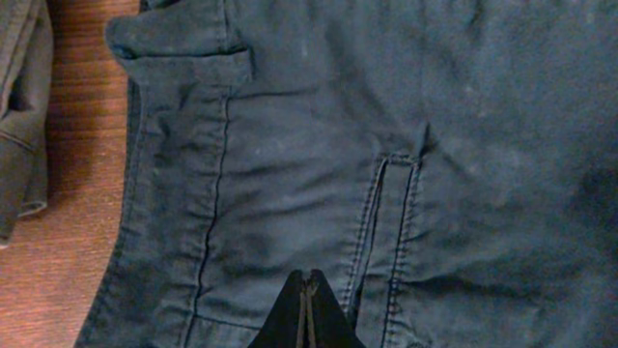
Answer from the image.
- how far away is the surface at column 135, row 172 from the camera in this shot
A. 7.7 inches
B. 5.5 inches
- B
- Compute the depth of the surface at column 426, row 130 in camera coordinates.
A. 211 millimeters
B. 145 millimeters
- B
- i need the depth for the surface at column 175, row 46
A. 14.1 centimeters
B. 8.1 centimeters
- A
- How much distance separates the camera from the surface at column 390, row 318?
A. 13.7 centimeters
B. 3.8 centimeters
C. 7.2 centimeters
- A
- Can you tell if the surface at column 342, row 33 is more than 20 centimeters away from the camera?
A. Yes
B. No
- B
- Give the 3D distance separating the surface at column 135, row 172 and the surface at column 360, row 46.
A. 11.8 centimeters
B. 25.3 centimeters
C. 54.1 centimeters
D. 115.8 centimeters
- A
